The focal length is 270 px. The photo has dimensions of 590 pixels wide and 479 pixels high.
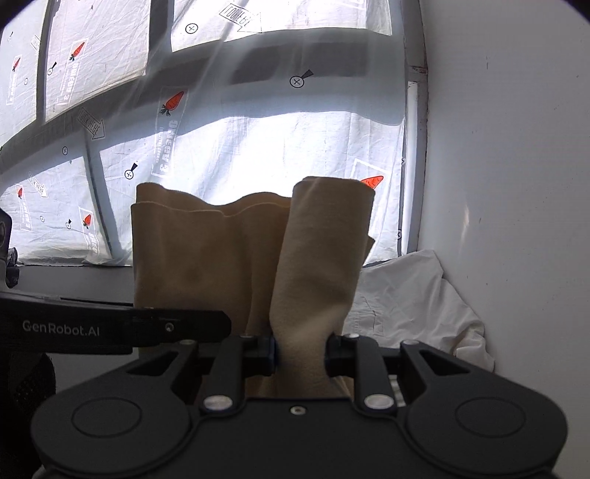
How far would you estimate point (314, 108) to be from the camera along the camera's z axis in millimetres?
515

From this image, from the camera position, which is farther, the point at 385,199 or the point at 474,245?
the point at 385,199

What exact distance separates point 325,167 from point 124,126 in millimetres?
526

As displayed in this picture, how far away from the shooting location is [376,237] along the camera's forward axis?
64.6 centimetres

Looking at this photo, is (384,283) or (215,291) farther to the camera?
(384,283)

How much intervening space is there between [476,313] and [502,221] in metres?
0.15

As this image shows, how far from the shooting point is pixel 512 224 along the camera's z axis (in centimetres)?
26.9

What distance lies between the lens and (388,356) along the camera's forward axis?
0.08 m

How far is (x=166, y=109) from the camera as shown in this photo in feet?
1.71

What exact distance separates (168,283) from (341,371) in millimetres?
106

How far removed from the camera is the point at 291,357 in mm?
104

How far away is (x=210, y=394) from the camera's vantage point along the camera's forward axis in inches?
2.29

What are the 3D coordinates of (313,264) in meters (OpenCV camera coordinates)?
(0.005, 0.004, 0.119)

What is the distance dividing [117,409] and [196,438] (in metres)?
0.02

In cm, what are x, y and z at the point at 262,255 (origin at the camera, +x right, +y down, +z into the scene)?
(-2.1, 0.0, 15.2)

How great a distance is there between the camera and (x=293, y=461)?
0.04 m

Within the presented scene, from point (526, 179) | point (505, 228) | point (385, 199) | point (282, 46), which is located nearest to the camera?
point (526, 179)
